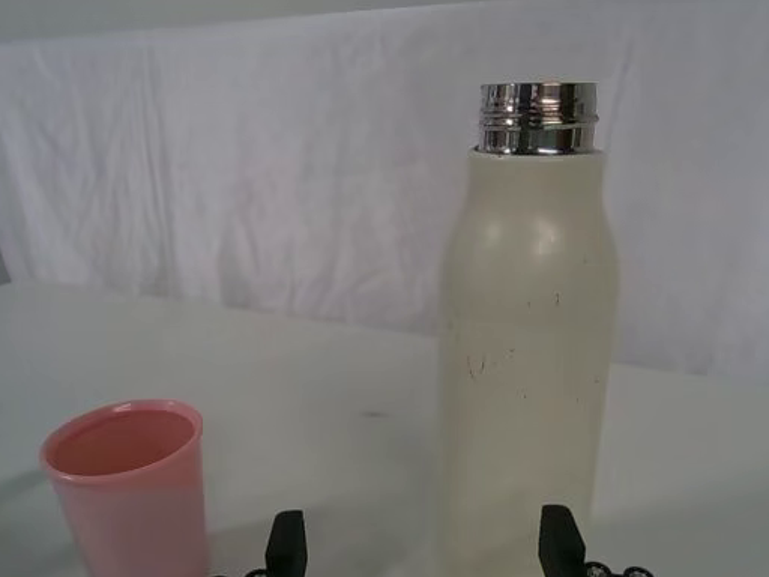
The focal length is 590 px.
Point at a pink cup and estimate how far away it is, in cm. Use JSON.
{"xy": [135, 501], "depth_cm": 24.3}
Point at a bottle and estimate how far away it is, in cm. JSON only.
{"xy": [527, 371], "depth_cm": 21.0}
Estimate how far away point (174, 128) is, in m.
0.703
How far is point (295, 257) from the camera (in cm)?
69.6
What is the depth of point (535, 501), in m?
0.231
